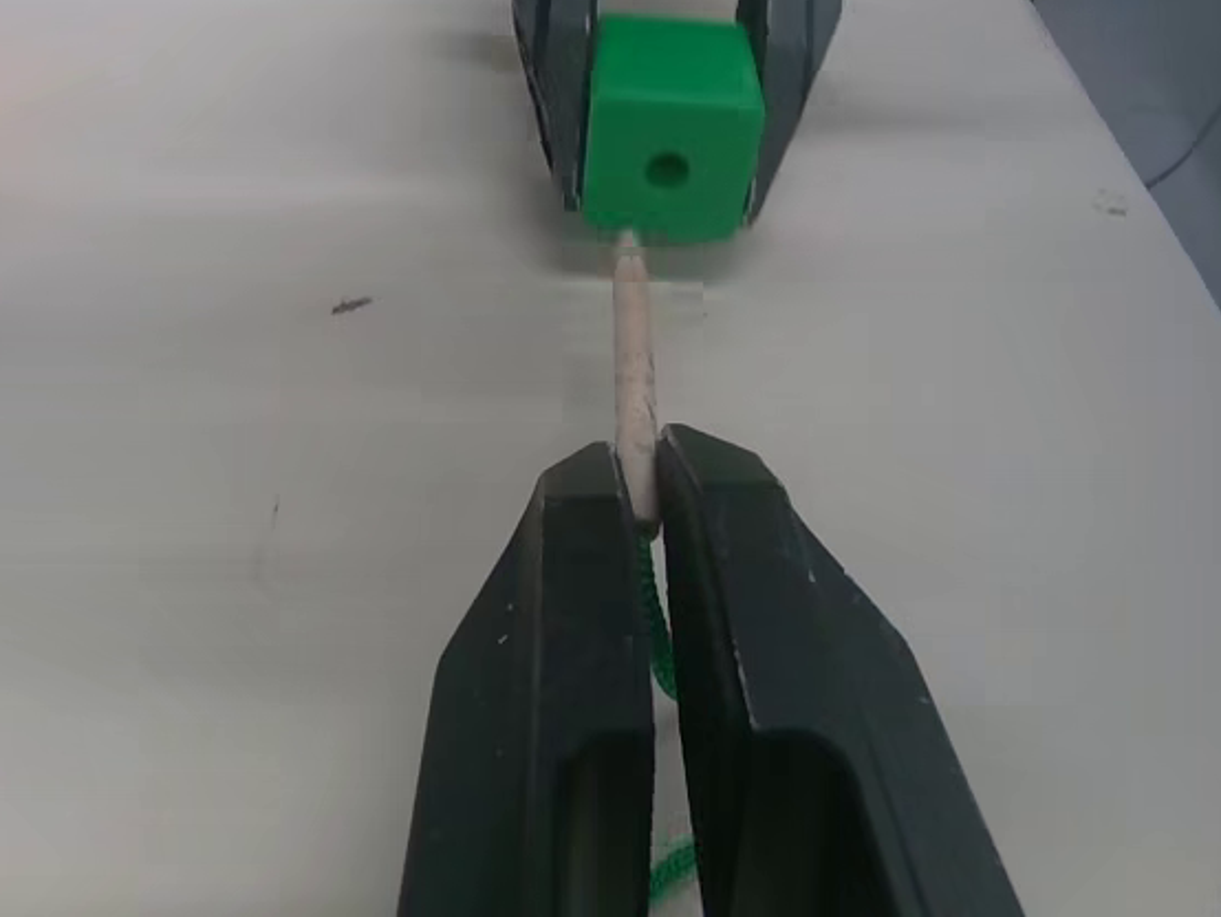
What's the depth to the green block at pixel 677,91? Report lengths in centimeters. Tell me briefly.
The depth of the green block at pixel 677,91 is 13.7 centimeters.
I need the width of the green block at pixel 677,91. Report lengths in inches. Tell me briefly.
Edge to edge, the green block at pixel 677,91 spans 1.1 inches.
